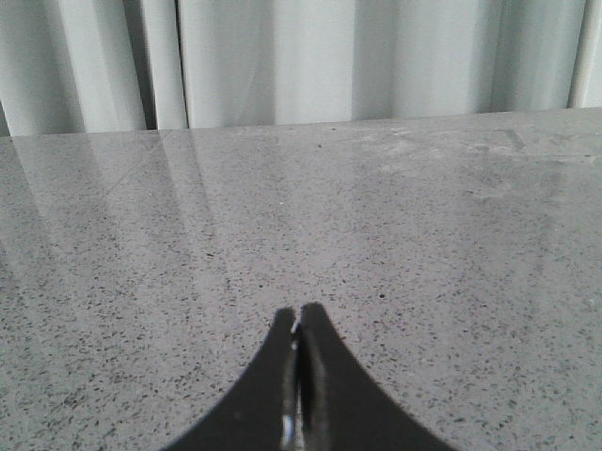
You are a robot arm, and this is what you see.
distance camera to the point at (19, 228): 0.385 m
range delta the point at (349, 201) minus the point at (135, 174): -0.093 m
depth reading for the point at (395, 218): 0.365 m
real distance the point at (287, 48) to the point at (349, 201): 0.308 m
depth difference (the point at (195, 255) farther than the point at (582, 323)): 0.087 m
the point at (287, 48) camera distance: 0.618 m
